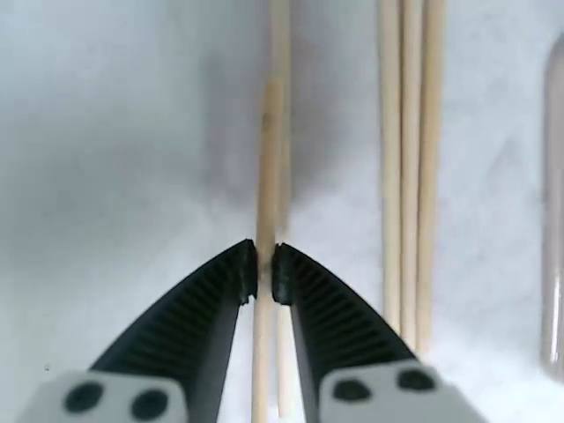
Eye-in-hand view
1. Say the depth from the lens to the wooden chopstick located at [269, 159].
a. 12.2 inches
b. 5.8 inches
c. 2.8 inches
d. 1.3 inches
b. 5.8 inches
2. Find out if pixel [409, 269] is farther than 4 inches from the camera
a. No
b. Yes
b. Yes
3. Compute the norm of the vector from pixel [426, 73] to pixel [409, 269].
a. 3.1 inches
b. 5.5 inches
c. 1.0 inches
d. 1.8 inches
a. 3.1 inches
